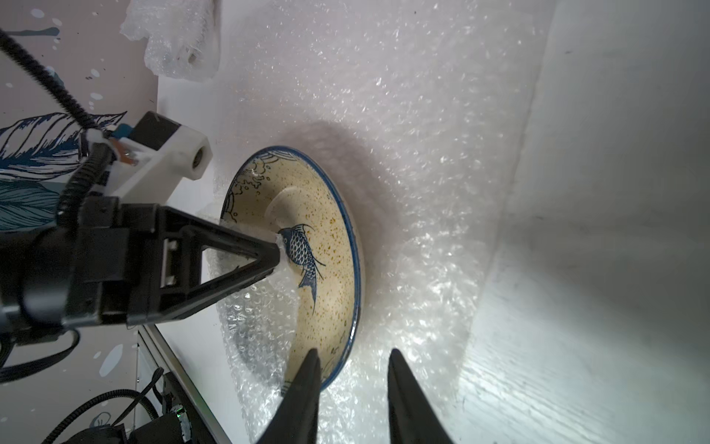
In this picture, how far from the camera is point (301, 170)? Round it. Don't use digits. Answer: seven inches
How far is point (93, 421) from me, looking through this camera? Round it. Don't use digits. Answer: twenty-two inches
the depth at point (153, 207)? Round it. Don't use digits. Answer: six inches
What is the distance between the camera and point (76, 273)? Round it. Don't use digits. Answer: five inches
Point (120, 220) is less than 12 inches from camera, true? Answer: yes
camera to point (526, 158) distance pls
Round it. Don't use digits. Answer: five inches
